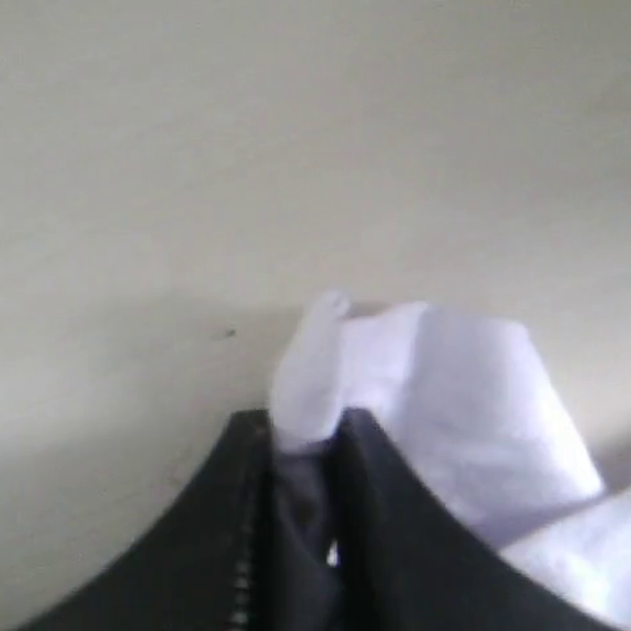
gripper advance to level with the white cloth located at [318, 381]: 0.5 inches
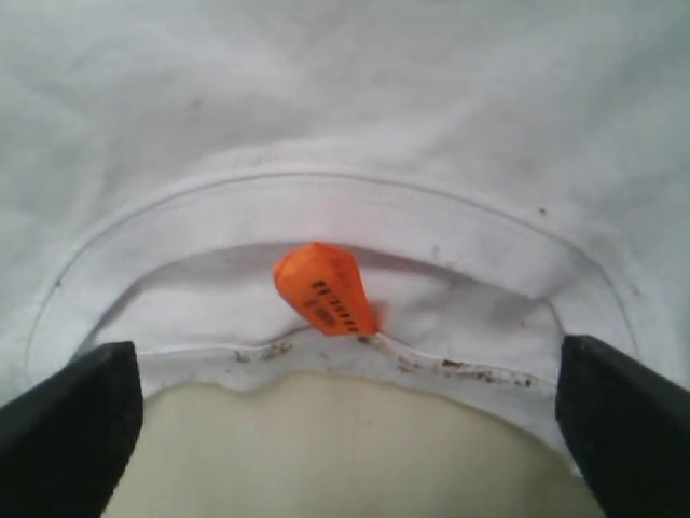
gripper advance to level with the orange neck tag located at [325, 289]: 0.6 inches
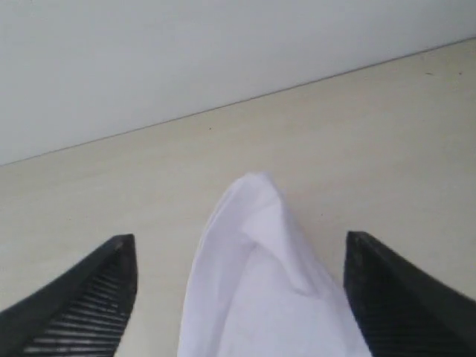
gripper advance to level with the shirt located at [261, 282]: 3.7 inches
